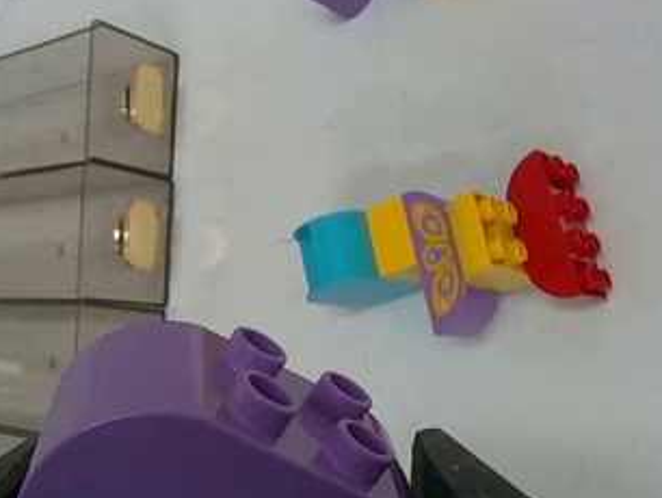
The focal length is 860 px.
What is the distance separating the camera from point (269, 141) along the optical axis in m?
0.486

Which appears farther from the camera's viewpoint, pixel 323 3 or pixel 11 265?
pixel 11 265

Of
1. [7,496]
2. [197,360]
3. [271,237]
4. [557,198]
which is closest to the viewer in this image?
[7,496]

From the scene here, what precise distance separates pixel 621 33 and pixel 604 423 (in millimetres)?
163

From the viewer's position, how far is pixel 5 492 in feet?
0.355

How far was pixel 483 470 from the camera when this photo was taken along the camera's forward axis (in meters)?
0.120

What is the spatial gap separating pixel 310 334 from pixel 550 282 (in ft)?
0.480

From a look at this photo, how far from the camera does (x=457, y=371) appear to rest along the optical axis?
400mm

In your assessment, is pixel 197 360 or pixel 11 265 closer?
pixel 197 360

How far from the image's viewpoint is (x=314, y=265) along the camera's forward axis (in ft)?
1.251

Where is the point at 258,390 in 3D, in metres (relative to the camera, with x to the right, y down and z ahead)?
(-0.011, 0.021, 0.125)

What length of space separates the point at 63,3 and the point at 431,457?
0.565m

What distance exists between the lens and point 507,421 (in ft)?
1.256

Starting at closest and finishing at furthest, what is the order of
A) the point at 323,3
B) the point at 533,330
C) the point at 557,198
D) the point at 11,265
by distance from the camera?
the point at 557,198 < the point at 533,330 < the point at 323,3 < the point at 11,265

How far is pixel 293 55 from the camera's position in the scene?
0.482 m

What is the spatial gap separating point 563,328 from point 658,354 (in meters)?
0.041

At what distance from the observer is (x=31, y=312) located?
1.960 ft

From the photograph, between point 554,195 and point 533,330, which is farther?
point 533,330

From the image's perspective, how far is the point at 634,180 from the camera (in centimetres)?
36.6

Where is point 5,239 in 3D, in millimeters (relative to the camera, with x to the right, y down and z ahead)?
(-243, -7, 627)

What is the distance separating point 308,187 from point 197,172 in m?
0.085

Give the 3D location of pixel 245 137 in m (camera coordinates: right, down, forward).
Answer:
(-0.049, -0.063, 0.496)

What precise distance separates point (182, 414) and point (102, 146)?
0.400 metres
